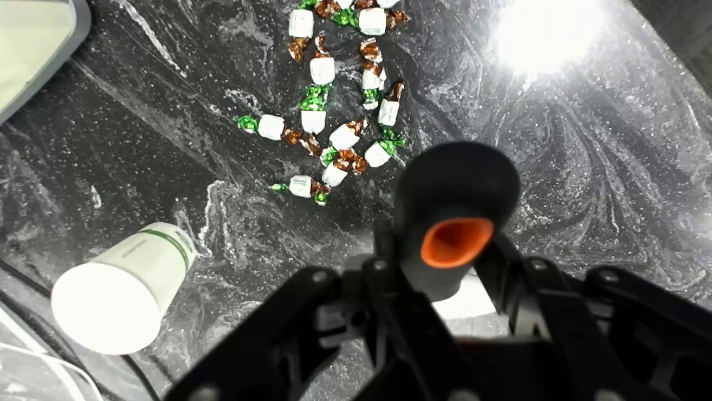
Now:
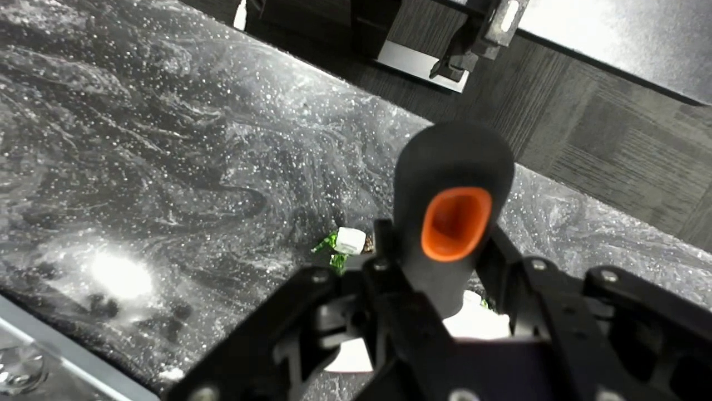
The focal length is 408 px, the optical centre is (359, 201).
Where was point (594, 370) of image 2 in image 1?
on the gripper
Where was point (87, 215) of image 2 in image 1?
out of view
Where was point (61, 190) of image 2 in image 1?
out of view
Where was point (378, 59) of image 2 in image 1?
out of view
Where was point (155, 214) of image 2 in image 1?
out of view
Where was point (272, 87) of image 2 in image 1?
out of view
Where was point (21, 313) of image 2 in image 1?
out of view
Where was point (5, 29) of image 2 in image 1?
out of view
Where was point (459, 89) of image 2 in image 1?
out of view
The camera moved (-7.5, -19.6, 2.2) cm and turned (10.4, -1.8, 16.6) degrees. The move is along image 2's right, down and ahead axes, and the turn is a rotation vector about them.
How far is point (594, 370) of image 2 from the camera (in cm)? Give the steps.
Match in image 1: it moves with the camera, so can't triangulate
Depth by eye ≈ 7.6 cm
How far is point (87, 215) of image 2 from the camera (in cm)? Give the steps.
Match in image 1: out of view, so can't triangulate
Depth by eye ≈ 32.0 cm
